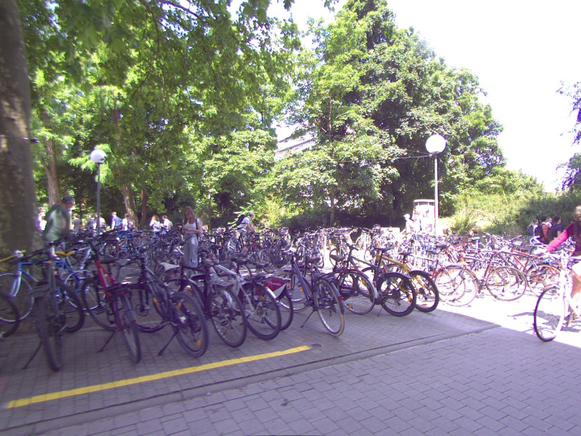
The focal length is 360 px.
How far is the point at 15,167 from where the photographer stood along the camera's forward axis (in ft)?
16.8

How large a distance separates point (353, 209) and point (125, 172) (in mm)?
18620

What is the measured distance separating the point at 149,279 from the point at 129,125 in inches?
199

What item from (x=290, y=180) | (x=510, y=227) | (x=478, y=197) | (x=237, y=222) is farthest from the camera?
(x=478, y=197)

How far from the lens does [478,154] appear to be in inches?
1410

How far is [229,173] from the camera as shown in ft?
77.3

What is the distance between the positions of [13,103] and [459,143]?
33.0m

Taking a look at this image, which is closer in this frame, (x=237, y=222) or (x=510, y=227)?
(x=237, y=222)

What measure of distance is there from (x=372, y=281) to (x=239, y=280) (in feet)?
11.1

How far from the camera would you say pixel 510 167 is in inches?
1450

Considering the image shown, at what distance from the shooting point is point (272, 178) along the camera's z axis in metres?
19.0

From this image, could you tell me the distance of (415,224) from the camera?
1577cm

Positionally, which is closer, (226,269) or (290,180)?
(226,269)

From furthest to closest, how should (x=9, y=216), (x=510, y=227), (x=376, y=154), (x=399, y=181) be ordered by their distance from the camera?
(x=510, y=227), (x=399, y=181), (x=376, y=154), (x=9, y=216)

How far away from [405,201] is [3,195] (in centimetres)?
2158

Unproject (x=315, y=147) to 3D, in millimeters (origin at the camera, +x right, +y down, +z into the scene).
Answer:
(1393, -3727, 19676)

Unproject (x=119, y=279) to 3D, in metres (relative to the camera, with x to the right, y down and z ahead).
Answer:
(-3.66, 1.26, 7.64)

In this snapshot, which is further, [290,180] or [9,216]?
[290,180]

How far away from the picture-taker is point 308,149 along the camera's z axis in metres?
19.0

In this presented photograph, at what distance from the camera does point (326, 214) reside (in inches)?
998

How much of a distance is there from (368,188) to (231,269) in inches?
579

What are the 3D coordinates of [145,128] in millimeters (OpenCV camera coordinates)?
(-4260, -2529, 10559)

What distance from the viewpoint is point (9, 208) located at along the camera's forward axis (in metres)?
5.10
